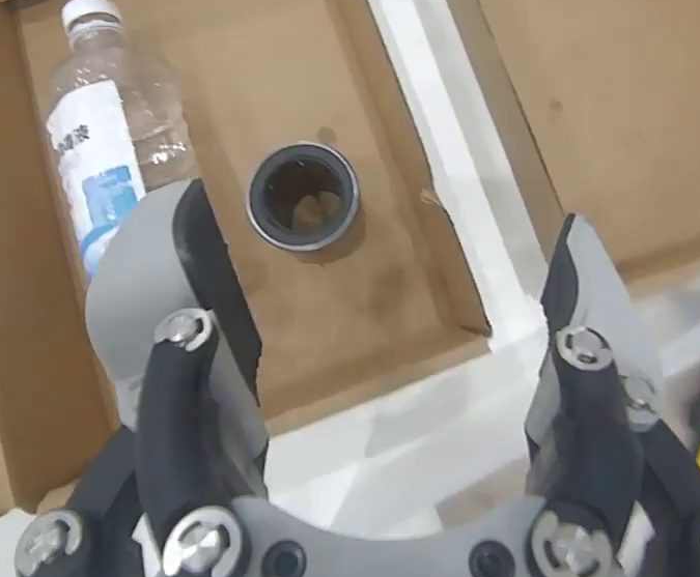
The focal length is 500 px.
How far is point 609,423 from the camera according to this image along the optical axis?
0.080m

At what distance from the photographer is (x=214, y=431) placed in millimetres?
87

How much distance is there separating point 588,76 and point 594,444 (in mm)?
281

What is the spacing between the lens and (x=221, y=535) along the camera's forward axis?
67mm

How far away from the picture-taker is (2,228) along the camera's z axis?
0.260m

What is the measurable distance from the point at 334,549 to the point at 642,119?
1.023 feet

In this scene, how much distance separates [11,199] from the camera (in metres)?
0.270

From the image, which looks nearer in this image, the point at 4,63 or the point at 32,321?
the point at 32,321

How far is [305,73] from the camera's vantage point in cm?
29.4

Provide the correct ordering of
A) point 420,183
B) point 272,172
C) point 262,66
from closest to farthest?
1. point 272,172
2. point 420,183
3. point 262,66

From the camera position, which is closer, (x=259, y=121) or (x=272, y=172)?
(x=272, y=172)

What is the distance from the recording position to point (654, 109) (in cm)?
28.0

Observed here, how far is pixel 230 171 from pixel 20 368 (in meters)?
0.144

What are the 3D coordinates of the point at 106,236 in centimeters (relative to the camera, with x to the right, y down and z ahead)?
(-11.1, -2.3, 23.0)

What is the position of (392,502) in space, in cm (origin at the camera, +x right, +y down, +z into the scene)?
(2.3, 11.4, 28.3)

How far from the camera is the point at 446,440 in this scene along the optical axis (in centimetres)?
28.3

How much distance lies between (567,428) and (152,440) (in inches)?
2.56
